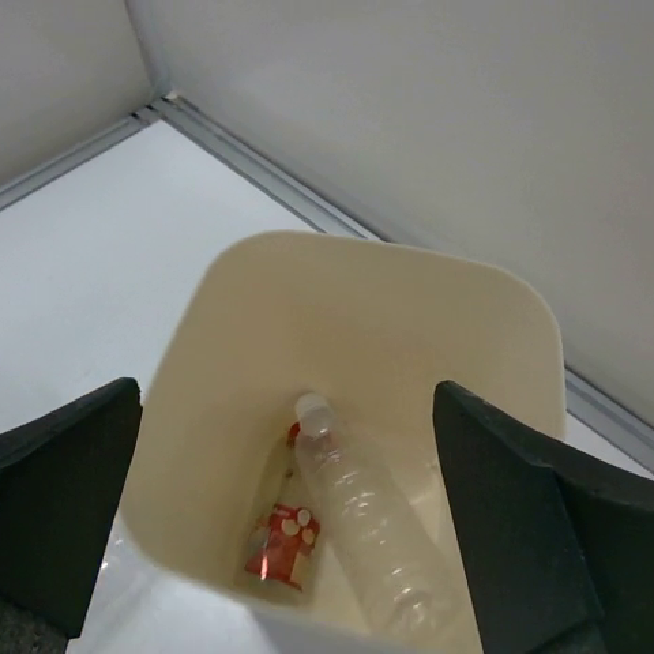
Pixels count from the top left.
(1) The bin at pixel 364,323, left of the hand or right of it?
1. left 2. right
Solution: 2.
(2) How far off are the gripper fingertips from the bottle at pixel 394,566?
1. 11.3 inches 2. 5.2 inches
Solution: 1.
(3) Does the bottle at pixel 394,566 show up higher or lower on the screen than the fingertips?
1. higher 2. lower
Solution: 2.
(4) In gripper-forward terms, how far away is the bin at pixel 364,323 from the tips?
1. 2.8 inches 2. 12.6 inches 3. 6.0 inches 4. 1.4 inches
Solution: 3.
